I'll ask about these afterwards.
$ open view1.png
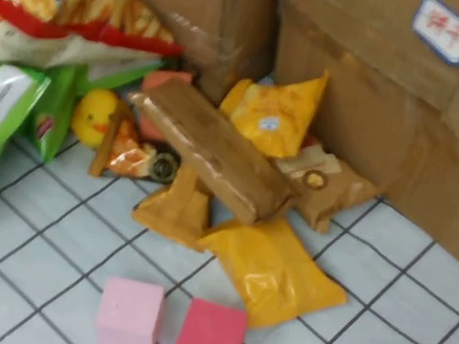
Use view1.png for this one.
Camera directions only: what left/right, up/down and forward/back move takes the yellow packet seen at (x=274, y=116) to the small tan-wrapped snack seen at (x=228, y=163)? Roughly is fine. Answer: 3 centimeters left, then 3 centimeters down, then 2 centimeters back
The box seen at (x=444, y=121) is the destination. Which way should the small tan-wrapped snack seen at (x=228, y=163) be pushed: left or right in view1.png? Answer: Right
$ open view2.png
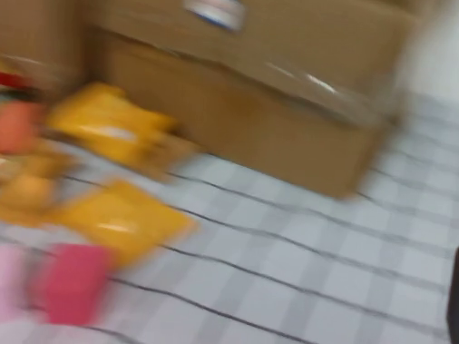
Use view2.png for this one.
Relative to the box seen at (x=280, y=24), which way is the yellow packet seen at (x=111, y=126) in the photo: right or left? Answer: Left
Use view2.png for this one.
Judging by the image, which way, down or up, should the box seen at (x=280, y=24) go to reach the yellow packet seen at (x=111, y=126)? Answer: Down
